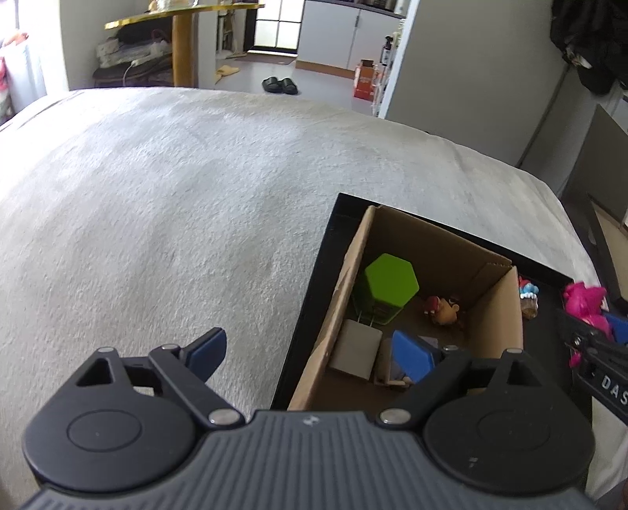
Give the pixel coordinates of a pale bedspread.
column 177, row 204
Which is nearer to the camera, would you say: the surface at column 185, row 112 or the grey block located at column 355, row 349?
The grey block located at column 355, row 349
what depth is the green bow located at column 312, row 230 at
This photo doesn't show any green bow.
in the picture how much farther away the surface at column 312, row 90 is than the surface at column 111, row 232
~1.594m
At which pixel can you see the green hexagonal block, and how far away, in metres?
column 389, row 281, 0.242m
